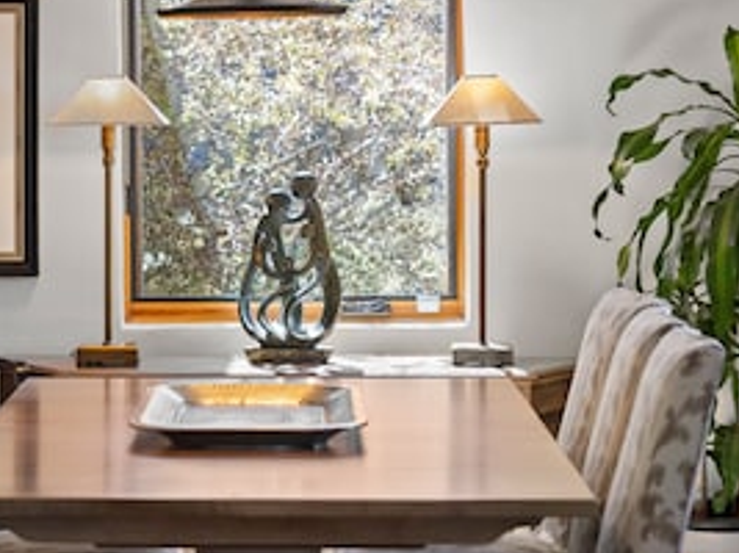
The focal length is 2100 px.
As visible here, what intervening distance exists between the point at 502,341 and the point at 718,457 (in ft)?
2.26

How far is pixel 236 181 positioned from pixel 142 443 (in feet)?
7.45

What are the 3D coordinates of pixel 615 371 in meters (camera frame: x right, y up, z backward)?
(0.47, -0.18, -4.04)

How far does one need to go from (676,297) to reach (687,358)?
7.20 ft

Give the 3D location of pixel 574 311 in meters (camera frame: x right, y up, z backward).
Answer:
(0.57, -0.09, -5.85)

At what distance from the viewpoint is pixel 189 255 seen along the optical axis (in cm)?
594

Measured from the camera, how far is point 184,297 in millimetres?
5938

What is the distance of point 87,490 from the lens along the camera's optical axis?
322 cm

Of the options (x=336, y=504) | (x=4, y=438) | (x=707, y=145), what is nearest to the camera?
(x=336, y=504)

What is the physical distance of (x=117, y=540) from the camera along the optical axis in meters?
3.23

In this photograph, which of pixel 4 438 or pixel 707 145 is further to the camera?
pixel 707 145

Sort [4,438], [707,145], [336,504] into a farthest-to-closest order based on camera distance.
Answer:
[707,145], [4,438], [336,504]

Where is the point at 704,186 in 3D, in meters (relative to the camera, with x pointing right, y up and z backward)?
(0.86, 0.23, -5.41)

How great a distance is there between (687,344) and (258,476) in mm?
732

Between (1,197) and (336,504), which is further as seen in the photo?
(1,197)

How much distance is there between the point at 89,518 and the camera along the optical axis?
318 centimetres

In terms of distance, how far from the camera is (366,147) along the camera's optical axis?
5.94 metres

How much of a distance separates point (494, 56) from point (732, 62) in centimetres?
73

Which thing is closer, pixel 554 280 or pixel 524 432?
pixel 524 432

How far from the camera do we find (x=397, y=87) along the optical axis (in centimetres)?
594

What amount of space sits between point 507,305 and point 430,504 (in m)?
2.73

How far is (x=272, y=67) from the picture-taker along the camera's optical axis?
5.95m

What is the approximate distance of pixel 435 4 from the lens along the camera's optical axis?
5928 millimetres
